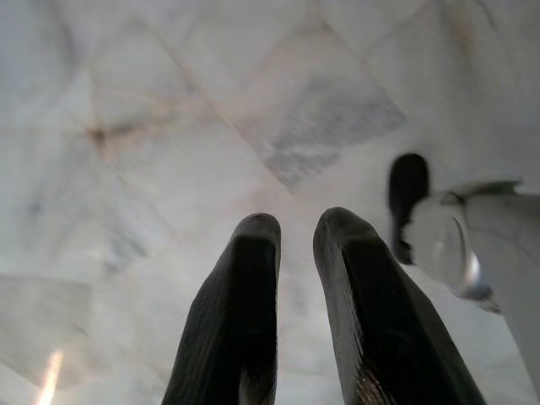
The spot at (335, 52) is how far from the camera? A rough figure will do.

62 cm

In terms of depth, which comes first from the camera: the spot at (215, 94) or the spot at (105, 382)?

the spot at (215, 94)

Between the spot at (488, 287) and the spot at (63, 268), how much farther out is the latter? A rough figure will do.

57 cm

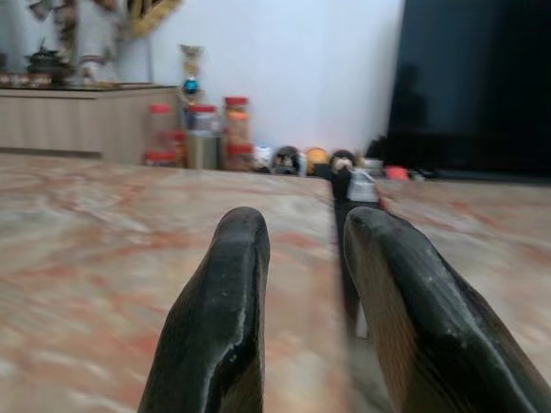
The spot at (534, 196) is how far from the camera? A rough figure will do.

84 cm

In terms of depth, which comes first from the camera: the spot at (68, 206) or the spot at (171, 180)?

the spot at (68, 206)

